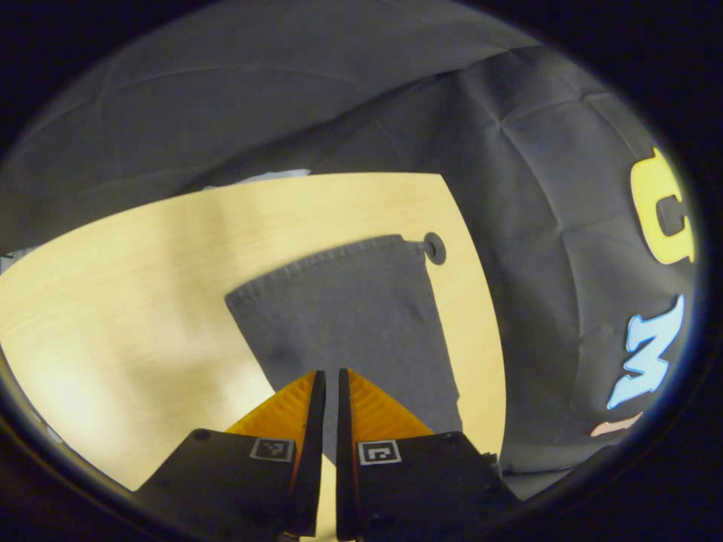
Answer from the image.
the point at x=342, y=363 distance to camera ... 24.3 centimeters
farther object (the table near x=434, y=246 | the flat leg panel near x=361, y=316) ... the table
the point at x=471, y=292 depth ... 43.7 centimeters
